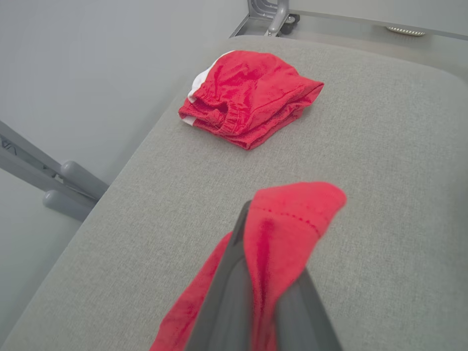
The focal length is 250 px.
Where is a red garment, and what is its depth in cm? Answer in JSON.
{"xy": [249, 96], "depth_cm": 35.1}
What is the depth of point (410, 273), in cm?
26.4
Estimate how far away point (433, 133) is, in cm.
35.0
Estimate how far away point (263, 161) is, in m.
0.335
